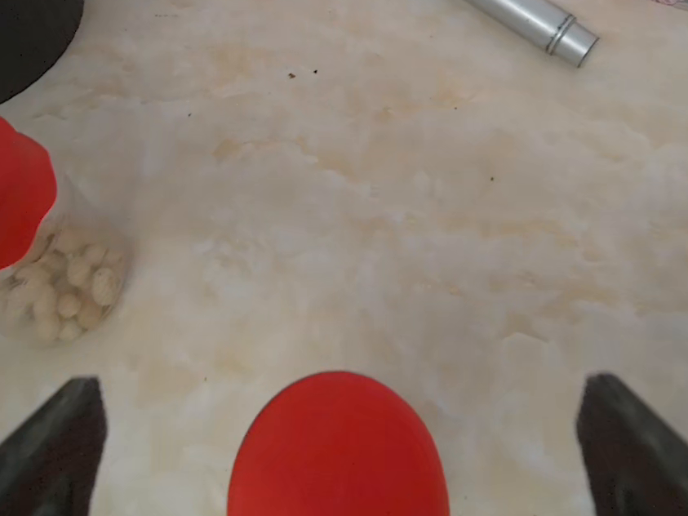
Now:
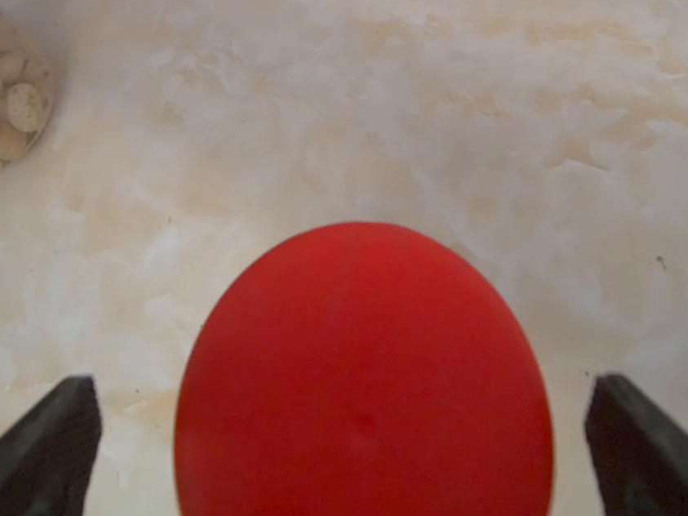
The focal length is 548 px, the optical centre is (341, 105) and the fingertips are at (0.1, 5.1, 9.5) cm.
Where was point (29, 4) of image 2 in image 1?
[109, 202]
